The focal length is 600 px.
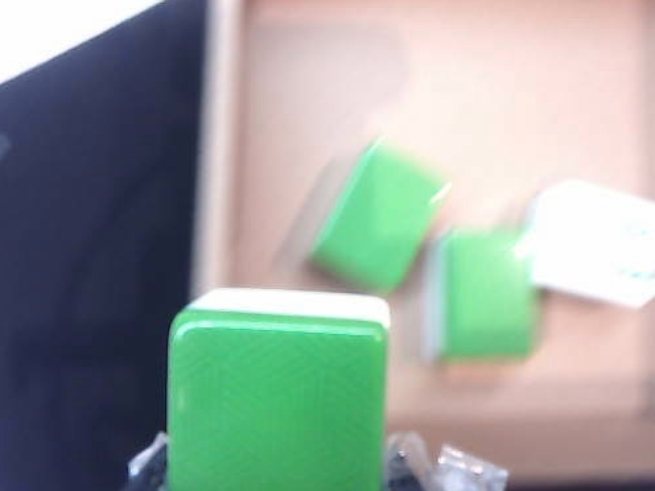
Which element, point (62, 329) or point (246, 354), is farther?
point (62, 329)

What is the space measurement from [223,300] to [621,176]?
7.93 inches

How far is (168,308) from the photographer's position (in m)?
0.216

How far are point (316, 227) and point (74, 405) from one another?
0.341ft

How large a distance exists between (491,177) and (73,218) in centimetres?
15.6

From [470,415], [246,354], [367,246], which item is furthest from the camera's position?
[470,415]

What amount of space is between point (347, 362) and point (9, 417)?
168mm

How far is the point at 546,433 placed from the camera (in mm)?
226

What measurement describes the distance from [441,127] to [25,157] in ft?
0.499

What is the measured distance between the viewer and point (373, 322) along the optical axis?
88 millimetres

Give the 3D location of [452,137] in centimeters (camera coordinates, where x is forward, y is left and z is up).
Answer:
(23.1, -4.9, 4.2)

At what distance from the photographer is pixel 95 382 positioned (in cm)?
21.1

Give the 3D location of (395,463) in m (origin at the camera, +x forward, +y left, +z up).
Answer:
(0.094, -0.011, -0.034)

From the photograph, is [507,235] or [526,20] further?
[526,20]

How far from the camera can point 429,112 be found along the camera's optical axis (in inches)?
9.08

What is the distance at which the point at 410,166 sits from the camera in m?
0.204

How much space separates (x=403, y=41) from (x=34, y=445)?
0.644 feet

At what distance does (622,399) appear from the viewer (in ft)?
0.773

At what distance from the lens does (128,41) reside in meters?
0.219

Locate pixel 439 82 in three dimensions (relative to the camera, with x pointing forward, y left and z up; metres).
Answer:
(0.232, -0.043, 0.064)

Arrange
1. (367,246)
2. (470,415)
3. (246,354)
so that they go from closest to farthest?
(246,354) → (367,246) → (470,415)

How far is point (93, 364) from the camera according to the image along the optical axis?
0.211 metres

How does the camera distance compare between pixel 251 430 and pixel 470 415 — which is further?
pixel 470 415
